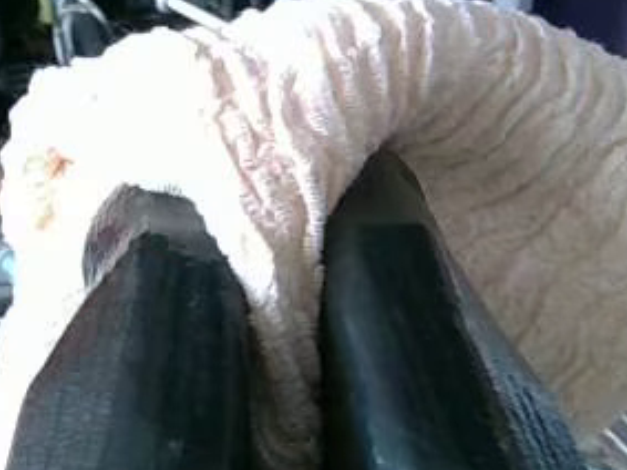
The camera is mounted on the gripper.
Q: how far is the cream towel at [453, 145] from the surface at [331, 295] in real life
In mm, please. Just the number.
A: 38
Q: Which is the closer of the two, the cream towel at [453, 145] or the surface at [289, 134]?
A: surface at [289, 134]
Q: Compute the depth of the surface at [271, 213] in camera coordinates. In mm, please. Just the number.
A: 68
